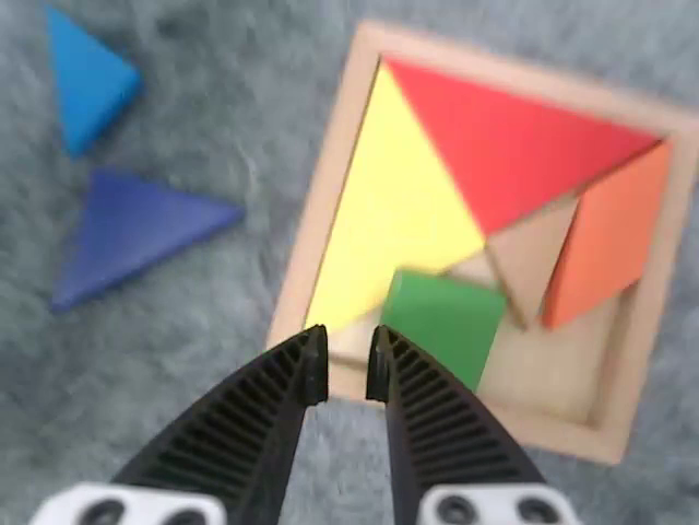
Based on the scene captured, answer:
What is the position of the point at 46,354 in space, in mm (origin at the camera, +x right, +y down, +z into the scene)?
(-99, 32, 165)

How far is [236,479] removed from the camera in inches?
3.15

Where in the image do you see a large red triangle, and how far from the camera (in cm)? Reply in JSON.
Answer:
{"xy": [513, 152], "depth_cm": 17.0}

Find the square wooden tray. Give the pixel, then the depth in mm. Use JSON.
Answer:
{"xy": [524, 79], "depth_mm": 169}

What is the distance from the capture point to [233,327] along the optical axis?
0.17 meters

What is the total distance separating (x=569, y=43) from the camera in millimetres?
184

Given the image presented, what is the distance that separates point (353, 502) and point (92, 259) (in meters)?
0.12

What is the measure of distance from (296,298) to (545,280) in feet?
0.28

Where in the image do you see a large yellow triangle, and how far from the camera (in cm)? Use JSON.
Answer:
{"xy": [392, 229], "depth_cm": 16.8}

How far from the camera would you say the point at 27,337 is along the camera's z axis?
0.17m

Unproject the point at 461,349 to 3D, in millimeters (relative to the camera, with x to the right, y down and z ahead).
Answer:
(38, 30, 163)

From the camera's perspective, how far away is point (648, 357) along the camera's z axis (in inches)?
6.70

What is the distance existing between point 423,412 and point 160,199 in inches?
4.34

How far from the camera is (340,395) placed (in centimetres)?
16.4

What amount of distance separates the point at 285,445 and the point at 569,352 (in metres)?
0.11

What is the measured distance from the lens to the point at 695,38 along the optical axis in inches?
7.19

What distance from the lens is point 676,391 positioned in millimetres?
177
